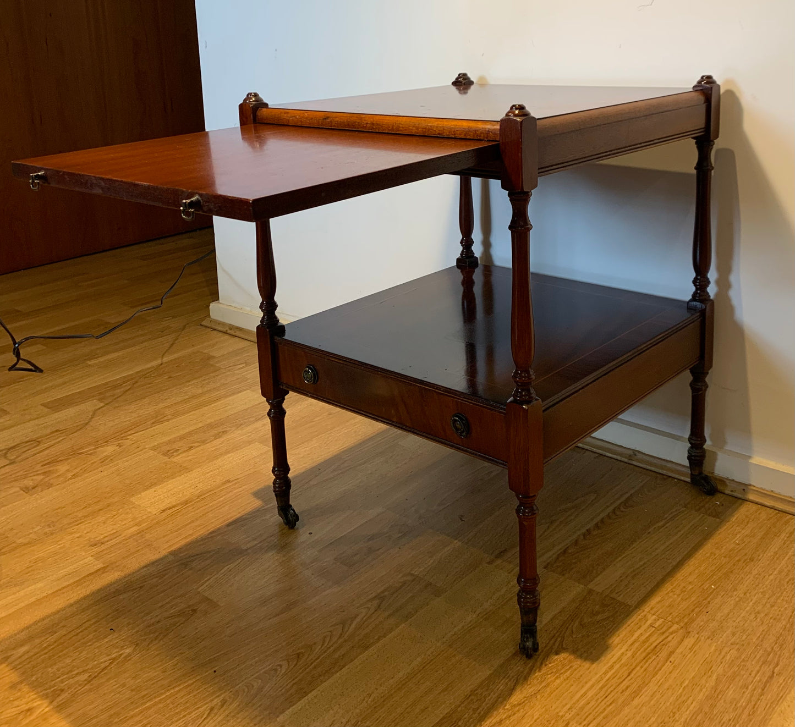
Measure the turned wooden leg at 700,302 to the pull-out slip tray at 259,168, straight line.
=> 0.67 m
Measure the table drawer at 393,400 to the lower shelf at 473,361, straight line.
=> 0.11 m
Measure the spot at 17,558 to the spot at 678,619, straight line.
=> 0.86 m
Measure the spot at 80,502 to the spot at 698,496, straight line.
=> 0.87 m
Which is the far one, the lower shelf at 473,361 or the pull-out slip tray?
=> the lower shelf
